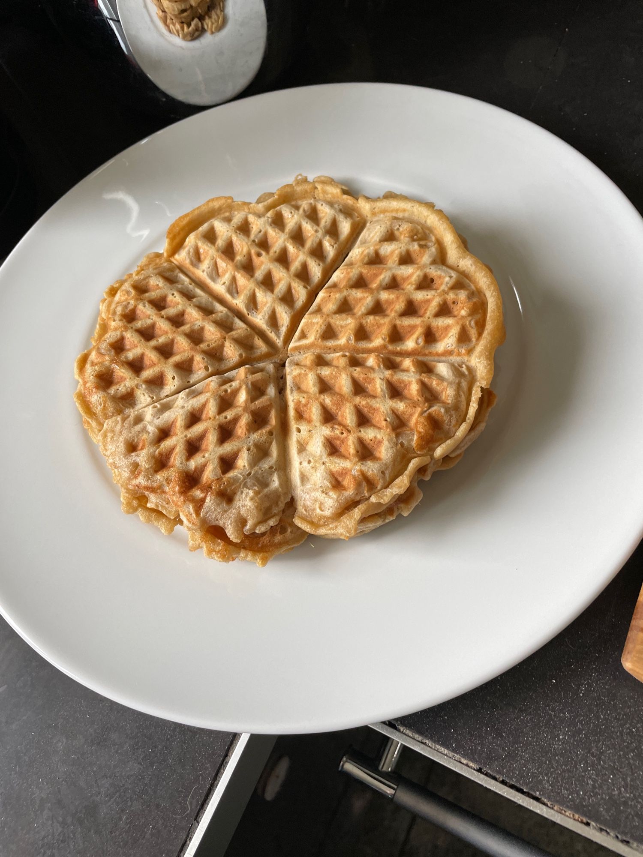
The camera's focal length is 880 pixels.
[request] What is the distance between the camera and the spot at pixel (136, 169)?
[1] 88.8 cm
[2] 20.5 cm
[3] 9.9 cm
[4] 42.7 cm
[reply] 4
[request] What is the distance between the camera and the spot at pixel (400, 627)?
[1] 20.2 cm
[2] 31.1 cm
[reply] 2
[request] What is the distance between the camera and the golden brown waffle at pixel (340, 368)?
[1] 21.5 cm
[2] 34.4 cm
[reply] 2
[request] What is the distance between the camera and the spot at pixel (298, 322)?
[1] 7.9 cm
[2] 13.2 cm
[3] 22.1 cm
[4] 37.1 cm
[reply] 4
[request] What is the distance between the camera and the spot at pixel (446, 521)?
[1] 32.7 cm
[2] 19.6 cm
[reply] 1
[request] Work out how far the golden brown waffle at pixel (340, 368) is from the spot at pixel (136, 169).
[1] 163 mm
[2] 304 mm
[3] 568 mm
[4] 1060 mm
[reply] 1
